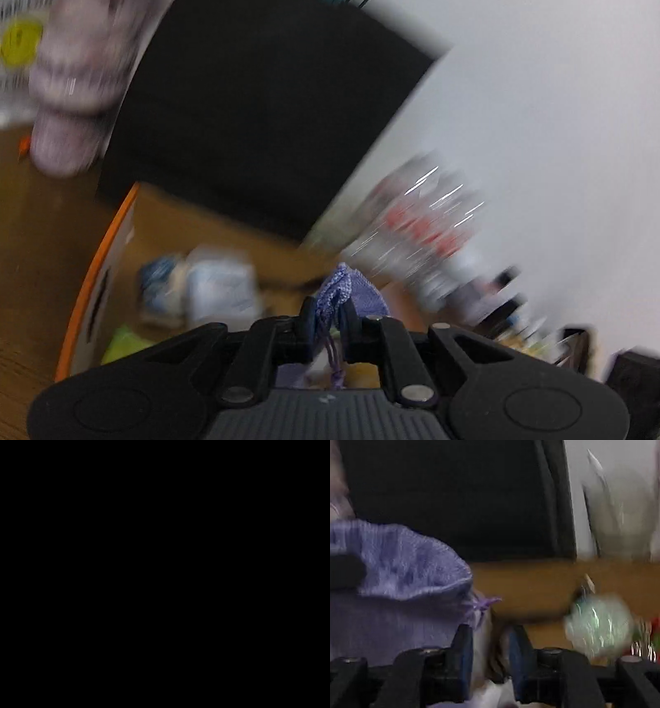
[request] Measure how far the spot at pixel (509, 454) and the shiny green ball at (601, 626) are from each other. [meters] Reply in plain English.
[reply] The distance is about 0.163 m.
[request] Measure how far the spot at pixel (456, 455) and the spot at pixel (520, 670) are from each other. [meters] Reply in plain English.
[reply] The distance is about 0.268 m.
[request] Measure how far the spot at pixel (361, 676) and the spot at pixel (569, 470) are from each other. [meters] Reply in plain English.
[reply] The distance is about 0.376 m.
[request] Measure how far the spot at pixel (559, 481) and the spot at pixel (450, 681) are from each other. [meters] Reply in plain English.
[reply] The distance is about 0.315 m.
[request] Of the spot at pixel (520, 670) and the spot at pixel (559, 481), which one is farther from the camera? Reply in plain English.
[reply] Probably the spot at pixel (559, 481).
